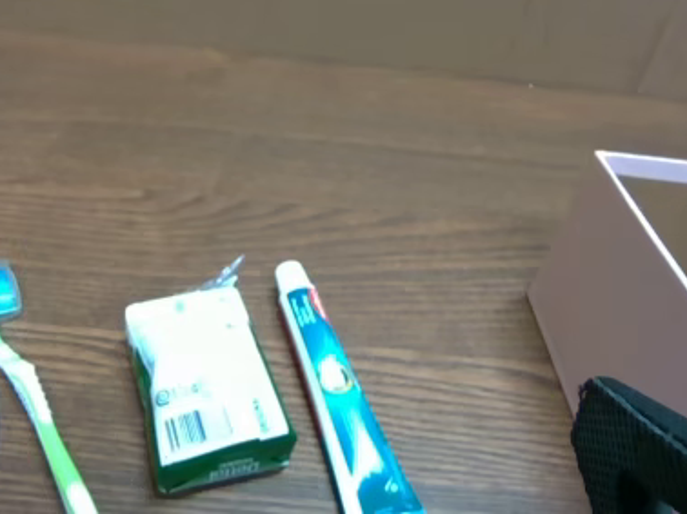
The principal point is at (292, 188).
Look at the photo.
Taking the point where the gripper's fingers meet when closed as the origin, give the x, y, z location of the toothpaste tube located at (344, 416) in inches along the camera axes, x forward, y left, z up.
(6.3, -1.0, -2.6)
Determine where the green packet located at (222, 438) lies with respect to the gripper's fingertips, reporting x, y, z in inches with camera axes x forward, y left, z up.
(5.2, 1.0, -2.5)
